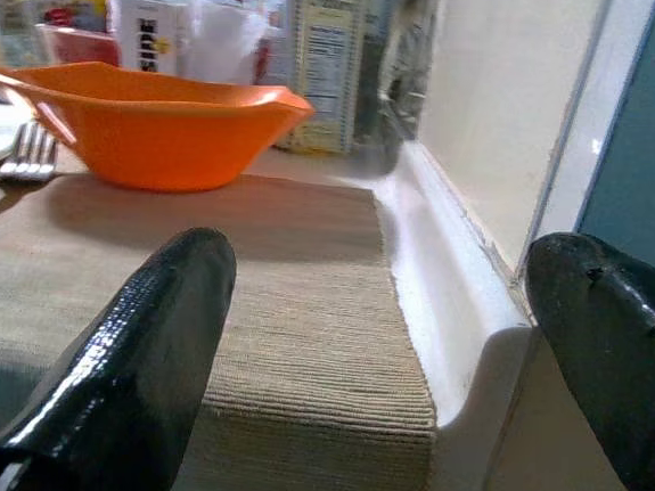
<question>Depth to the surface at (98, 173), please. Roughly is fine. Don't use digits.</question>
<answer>Twenty-six centimetres</answer>
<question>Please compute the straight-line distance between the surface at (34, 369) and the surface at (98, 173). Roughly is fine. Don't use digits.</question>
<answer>Seventeen centimetres</answer>
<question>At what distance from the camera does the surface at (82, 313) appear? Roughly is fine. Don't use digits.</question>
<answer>Fourteen centimetres</answer>
